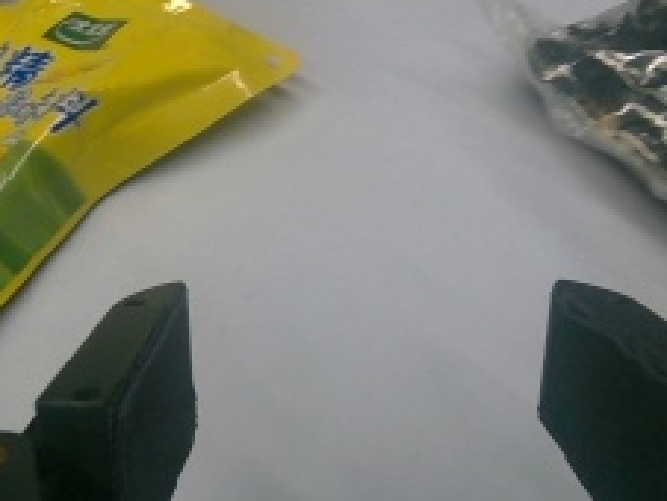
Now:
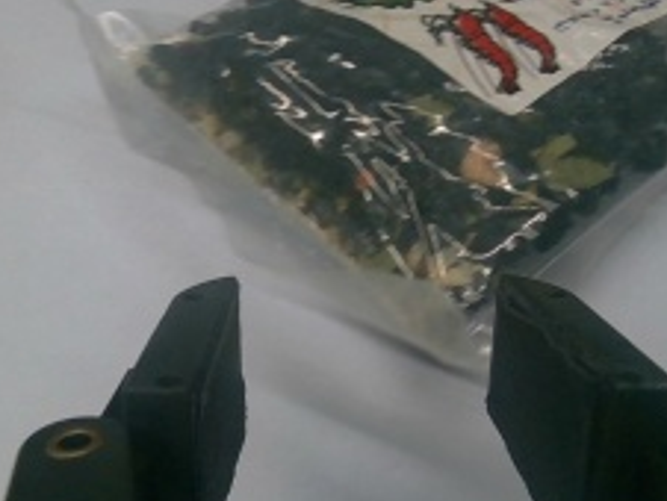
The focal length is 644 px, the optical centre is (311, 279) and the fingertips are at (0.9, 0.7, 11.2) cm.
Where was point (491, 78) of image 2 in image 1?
out of view
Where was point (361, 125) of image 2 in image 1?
out of view
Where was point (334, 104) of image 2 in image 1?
out of view
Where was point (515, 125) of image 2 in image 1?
out of view
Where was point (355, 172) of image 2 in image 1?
out of view
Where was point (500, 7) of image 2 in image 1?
out of view
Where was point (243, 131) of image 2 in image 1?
[648, 137]
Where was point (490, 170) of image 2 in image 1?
out of view
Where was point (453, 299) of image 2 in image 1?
out of view
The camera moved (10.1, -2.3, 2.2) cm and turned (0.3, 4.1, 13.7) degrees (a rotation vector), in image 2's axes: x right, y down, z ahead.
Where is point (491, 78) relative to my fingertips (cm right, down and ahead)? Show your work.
Same point in image 1: out of view, so can't triangulate
Depth ≈ 17.7 cm
Right of the camera = (x - centre x) * depth / focal length = (491 - 311) * 17.7 / 644 = 4.9 cm
Down from the camera = (y - centre y) * depth / focal length = (78 - 279) * 17.7 / 644 = -5.5 cm
Offset = (right, down, depth) - fingertips = (4.9, -5.5, 17.7) - (0.9, 0.7, 11.2) = (4.0, -6.2, 6.5) cm
Between the fingers? no
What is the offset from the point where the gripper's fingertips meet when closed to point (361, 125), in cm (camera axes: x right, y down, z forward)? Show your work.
Same point in image 1: out of view, so can't triangulate
Depth ≈ 17.3 cm
Right of the camera = (x - centre x) * depth / focal length = (361 - 311) * 17.3 / 644 = 1.3 cm
Down from the camera = (y - centre y) * depth / focal length = (125 - 279) * 17.3 / 644 = -4.1 cm
Offset = (right, down, depth) - fingertips = (1.3, -4.1, 17.3) - (0.9, 0.7, 11.2) = (0.4, -4.8, 6.1) cm
Between the fingers? no
